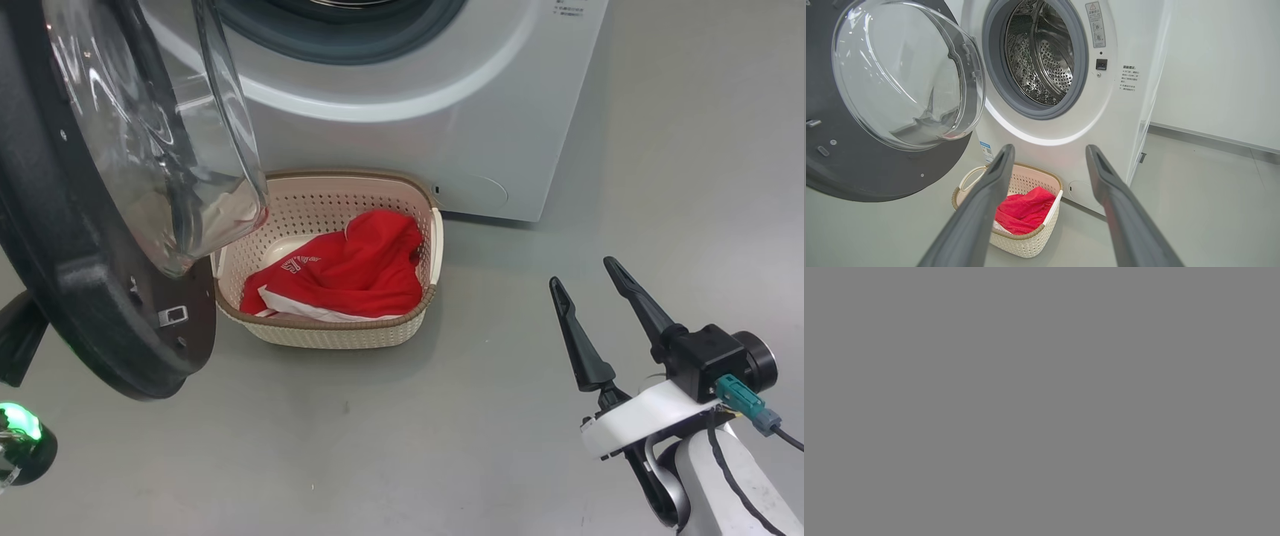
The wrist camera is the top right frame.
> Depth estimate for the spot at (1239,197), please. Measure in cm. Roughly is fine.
56 cm
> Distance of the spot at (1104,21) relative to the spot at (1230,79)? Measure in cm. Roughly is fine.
64 cm
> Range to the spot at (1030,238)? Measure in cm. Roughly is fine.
37 cm
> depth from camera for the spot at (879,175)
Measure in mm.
275 mm
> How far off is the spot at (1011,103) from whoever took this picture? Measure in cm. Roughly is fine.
52 cm
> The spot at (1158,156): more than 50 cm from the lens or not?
Yes
